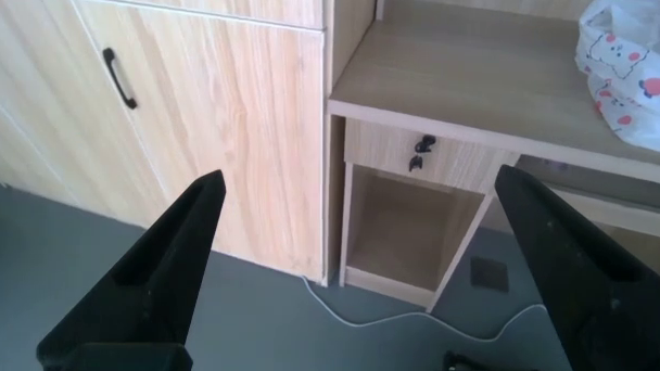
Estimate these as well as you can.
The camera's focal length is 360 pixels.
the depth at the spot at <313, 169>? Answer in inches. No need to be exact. 28 inches.
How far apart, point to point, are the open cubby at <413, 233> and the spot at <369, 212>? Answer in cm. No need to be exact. 15 centimetres.
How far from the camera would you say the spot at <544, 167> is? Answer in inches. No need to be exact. 24 inches.
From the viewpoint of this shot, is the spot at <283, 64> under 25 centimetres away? No.
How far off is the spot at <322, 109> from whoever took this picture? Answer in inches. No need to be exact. 24 inches.
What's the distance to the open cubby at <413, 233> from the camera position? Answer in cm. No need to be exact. 109 centimetres.
